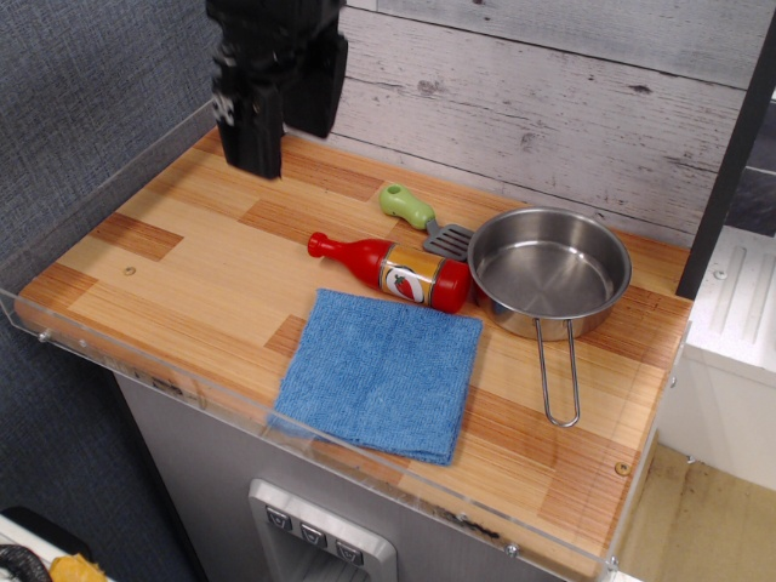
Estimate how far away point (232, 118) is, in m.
0.32
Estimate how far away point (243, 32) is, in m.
0.33
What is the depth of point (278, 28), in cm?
32.9
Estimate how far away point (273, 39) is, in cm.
32.8
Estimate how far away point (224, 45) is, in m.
0.32
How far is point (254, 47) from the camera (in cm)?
31.8
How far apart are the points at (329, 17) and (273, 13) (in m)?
0.04
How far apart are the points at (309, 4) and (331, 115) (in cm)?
7.1
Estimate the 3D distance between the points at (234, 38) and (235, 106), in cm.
3.1
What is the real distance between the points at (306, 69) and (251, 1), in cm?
4.7
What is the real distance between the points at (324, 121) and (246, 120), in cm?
7.1
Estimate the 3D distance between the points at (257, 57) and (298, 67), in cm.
4.5
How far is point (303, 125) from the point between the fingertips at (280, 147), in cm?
2.7
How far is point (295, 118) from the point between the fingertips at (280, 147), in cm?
2.8
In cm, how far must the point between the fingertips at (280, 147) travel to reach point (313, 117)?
2.8
